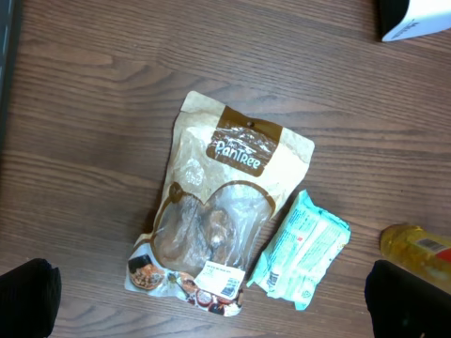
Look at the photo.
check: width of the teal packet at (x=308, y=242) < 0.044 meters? No
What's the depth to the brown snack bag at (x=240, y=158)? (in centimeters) The camera is 33.7 centimeters from the brown snack bag at (x=240, y=158).
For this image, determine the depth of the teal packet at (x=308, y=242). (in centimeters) Looks like 33.9 centimeters.
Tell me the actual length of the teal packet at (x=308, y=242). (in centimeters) Around 11.6 centimeters, longest side.
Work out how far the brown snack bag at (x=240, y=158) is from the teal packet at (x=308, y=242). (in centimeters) Just about 12.1 centimeters.
